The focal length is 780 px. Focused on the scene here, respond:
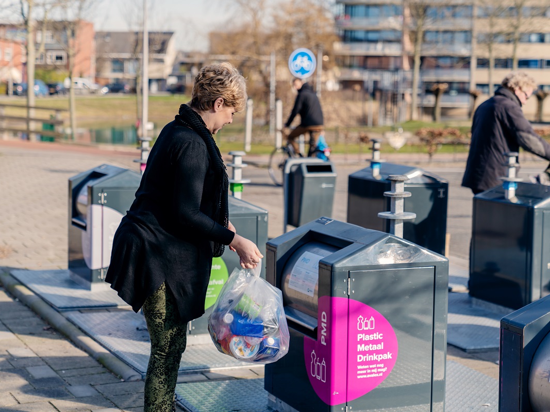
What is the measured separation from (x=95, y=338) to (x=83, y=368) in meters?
0.55

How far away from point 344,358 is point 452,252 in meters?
5.92

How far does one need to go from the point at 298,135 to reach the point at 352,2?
67.8 m

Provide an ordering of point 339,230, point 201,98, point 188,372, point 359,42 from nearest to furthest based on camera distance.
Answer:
1. point 201,98
2. point 339,230
3. point 188,372
4. point 359,42

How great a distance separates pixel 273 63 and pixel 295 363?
75.8 ft

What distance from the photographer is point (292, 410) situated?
399cm

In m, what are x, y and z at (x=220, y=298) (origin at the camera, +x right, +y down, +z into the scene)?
(-0.25, 0.42, 3.54)

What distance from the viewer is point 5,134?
94.0ft

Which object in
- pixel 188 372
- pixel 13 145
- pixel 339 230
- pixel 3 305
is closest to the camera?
pixel 339 230

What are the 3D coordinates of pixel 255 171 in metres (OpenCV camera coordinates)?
(-0.45, -0.79, 18.08)

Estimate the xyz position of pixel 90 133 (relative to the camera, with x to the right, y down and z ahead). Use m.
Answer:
(-8.41, -3.33, 35.71)

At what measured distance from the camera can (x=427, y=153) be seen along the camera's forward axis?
23.3 meters

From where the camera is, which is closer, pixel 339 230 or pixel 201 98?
pixel 201 98

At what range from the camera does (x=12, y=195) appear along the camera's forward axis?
42.2ft

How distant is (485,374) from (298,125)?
931 cm

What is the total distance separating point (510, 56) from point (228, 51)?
98.3 feet

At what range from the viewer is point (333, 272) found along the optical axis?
3.54 m

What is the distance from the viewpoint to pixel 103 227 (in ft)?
21.7

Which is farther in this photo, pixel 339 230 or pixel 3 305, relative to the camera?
pixel 3 305

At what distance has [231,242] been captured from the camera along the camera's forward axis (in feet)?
10.9

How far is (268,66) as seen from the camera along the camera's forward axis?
34.0 m

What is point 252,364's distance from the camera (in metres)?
5.01

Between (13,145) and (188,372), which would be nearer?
(188,372)
